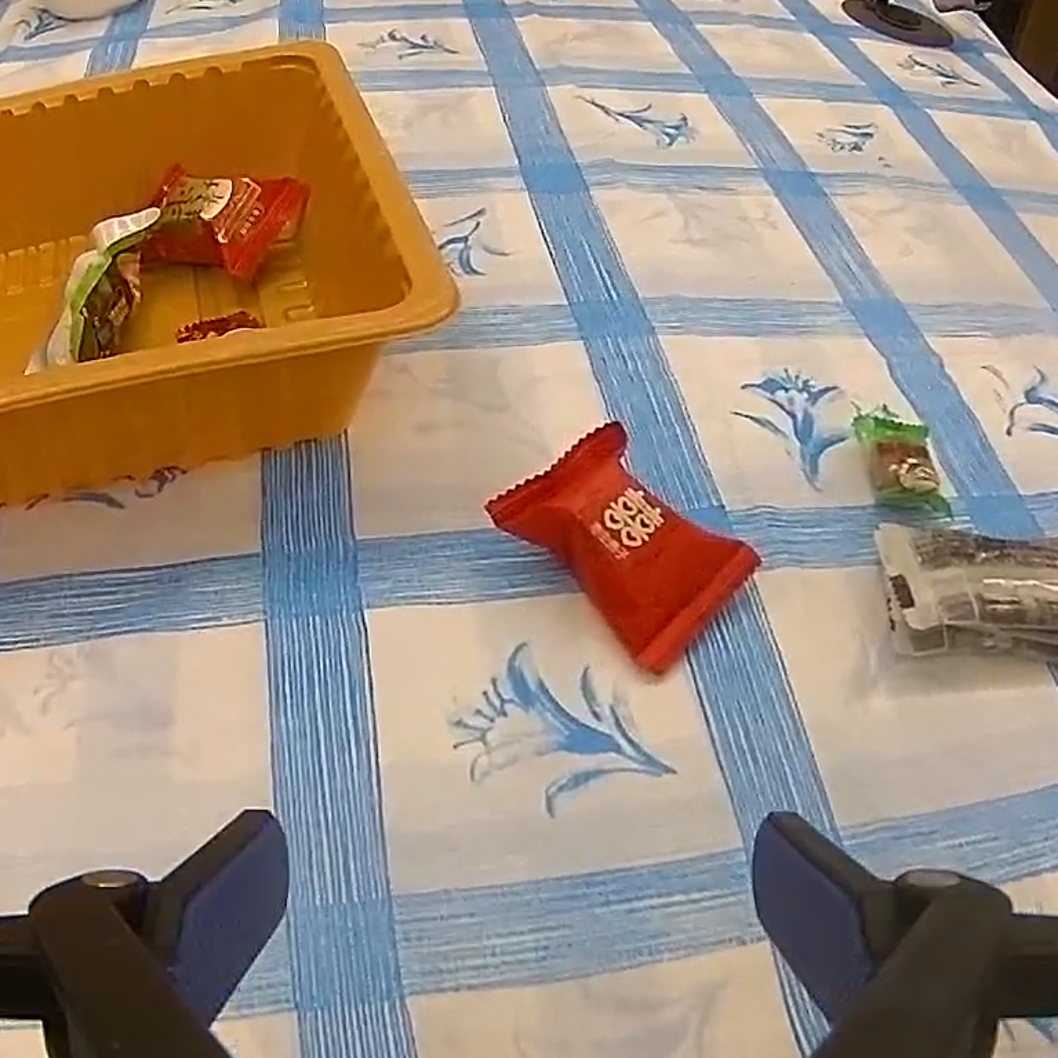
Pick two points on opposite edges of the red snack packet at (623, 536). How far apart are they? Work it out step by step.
Actual span ≈ 6.3 cm
Opposite edges: (551, 466), (707, 618)
Span in pixels = √((707 − 551)² + (618 − 466)²) = 218 px
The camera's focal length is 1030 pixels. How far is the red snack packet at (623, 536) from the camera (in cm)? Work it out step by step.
Distance = focal length × actual span / span in pixels = 1030 × 6.3 / 218 = 29.8 cm
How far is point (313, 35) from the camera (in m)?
0.55
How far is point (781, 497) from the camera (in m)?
0.34
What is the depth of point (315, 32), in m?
0.56
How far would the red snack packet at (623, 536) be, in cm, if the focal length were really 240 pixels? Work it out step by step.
Distance = focal length × actual span / span in pixels = 240 × 6.3 / 218 = 6.9 cm
